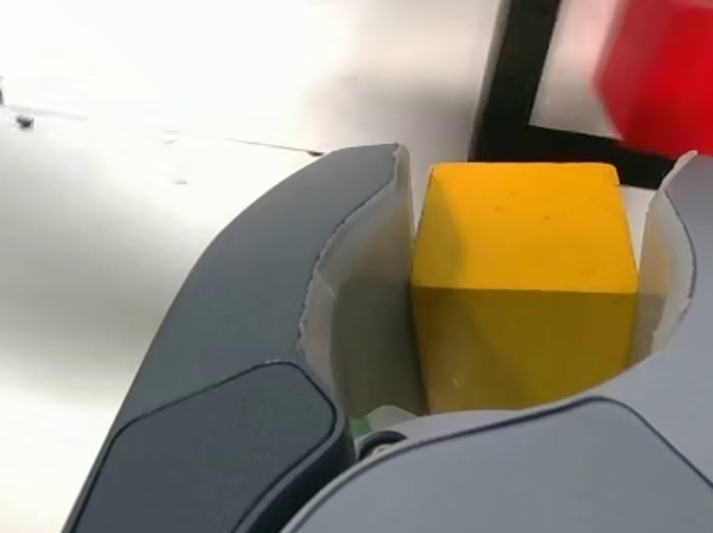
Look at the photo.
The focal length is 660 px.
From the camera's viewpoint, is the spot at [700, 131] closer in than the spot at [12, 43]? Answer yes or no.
yes

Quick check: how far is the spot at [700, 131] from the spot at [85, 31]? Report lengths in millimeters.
187 millimeters

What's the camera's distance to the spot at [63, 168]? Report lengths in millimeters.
246 millimeters

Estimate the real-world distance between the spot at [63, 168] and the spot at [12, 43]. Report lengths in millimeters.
47 millimeters

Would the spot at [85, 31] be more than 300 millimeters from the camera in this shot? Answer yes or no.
no

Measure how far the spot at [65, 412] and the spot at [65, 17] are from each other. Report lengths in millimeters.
205 millimeters

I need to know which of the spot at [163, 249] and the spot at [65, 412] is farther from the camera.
the spot at [65, 412]

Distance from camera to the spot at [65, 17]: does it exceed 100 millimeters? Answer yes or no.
yes

